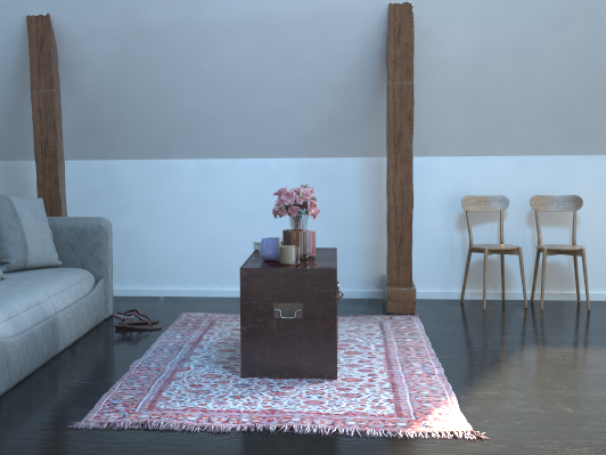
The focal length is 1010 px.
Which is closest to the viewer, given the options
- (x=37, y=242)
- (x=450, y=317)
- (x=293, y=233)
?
(x=293, y=233)

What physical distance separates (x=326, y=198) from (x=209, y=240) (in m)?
0.85

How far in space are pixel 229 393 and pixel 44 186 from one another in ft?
8.77

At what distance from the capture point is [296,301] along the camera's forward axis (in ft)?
14.8

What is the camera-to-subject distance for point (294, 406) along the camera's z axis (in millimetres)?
4030

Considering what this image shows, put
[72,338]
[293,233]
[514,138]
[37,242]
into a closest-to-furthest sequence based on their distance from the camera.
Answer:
[293,233]
[72,338]
[37,242]
[514,138]

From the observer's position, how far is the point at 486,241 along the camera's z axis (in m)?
6.89

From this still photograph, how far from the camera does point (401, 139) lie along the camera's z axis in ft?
20.3

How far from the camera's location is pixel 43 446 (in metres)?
3.46

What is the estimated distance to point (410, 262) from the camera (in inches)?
251

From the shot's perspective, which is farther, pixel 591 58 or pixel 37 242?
pixel 591 58

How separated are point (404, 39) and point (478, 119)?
877 millimetres

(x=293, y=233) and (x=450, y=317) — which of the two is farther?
(x=450, y=317)

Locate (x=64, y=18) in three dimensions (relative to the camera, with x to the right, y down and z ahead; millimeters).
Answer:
(-1478, -1295, 6110)

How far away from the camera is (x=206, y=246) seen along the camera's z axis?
6959 millimetres

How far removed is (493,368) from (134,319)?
2249 mm

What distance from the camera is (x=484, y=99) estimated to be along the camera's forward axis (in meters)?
6.51

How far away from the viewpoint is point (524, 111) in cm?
657

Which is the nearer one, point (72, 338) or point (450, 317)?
point (72, 338)

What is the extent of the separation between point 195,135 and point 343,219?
3.78ft

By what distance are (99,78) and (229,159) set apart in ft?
3.50

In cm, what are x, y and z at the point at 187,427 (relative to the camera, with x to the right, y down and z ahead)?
(-42, 73, 371)

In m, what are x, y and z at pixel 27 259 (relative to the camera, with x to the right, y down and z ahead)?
(-1.54, 0.18, 5.57)
